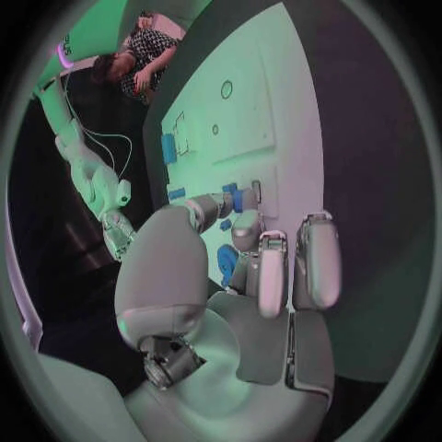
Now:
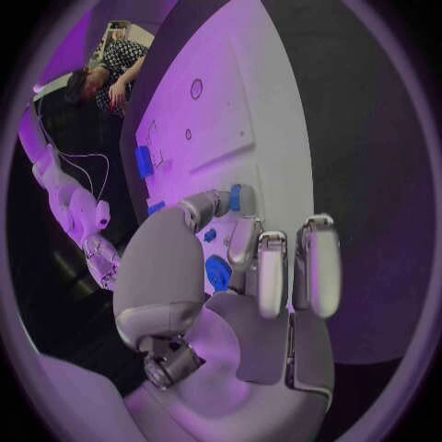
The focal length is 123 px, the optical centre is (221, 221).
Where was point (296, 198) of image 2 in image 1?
[307, 199]
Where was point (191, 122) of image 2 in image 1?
[218, 118]
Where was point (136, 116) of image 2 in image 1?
[163, 105]
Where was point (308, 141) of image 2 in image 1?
[322, 150]
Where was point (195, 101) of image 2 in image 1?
[224, 101]
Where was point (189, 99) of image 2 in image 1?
[218, 98]
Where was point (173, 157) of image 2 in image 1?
[198, 149]
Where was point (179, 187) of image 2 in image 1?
[201, 176]
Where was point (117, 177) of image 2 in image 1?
[138, 160]
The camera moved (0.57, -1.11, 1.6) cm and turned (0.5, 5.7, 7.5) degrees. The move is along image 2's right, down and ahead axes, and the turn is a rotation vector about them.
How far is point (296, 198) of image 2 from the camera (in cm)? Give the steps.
Match in image 1: (307, 199)
Lens distortion: too large to triangulate
Estimated depth ≈ 10.5 cm
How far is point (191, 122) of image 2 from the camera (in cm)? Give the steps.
Match in image 1: (218, 118)
Lens distortion: too large to triangulate
Estimated depth ≈ 14.3 cm
